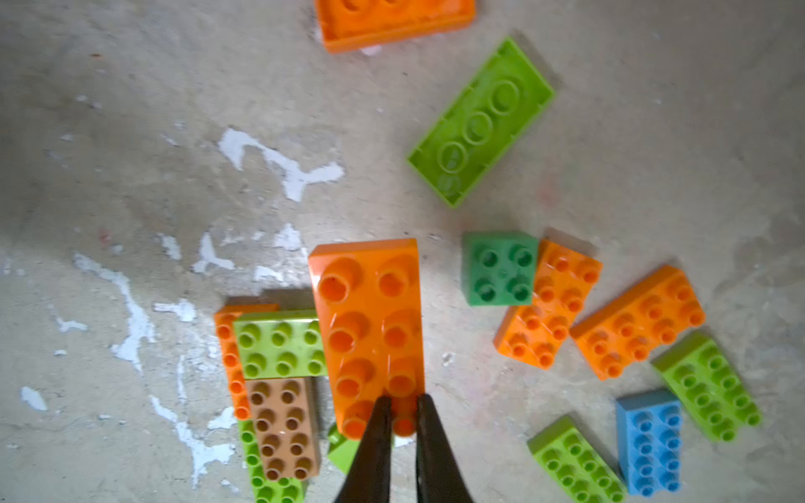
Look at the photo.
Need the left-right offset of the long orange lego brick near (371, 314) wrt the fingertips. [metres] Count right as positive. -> -0.009
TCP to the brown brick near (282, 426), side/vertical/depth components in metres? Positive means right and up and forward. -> [-0.066, -0.063, +0.036]
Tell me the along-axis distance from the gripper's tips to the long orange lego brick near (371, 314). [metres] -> 0.005
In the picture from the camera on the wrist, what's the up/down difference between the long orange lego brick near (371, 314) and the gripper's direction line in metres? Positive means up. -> +0.034
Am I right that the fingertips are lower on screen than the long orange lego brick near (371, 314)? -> yes
